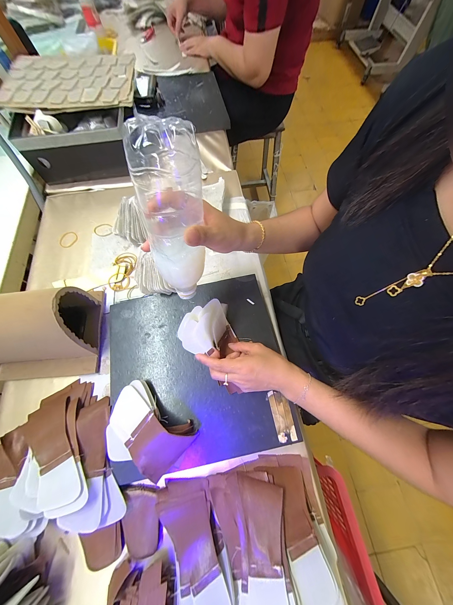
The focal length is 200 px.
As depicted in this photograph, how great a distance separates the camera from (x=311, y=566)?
0.253m

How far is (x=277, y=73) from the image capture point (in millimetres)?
760

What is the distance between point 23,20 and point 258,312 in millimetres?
1456

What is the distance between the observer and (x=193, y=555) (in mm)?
268

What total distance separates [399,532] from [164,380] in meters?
1.274

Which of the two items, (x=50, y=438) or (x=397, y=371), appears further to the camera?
(x=50, y=438)

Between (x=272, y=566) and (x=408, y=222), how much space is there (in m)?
0.411

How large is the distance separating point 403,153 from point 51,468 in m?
0.561

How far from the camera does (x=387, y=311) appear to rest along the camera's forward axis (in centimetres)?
18.9

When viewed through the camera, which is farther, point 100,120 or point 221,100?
point 221,100

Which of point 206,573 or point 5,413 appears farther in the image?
point 5,413

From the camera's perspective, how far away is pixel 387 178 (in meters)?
0.183

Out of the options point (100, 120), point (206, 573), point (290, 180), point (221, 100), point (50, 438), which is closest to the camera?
point (206, 573)

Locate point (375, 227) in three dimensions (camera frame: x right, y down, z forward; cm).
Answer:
(14.4, -7.2, 19.4)

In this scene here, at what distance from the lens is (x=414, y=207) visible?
0.169 m

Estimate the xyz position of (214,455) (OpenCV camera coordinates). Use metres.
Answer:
(-0.019, 0.241, 0.317)

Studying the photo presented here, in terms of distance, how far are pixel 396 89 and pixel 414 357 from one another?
240 millimetres

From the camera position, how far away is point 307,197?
1524mm

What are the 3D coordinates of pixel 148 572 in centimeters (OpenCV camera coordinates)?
(-10.4, 35.8, 26.7)

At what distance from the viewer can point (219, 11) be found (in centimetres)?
90.7

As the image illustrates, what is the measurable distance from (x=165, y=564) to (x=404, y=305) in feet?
1.465

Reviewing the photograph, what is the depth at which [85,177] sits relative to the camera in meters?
0.554

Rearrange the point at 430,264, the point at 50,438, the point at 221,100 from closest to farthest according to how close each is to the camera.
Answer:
the point at 430,264 → the point at 50,438 → the point at 221,100
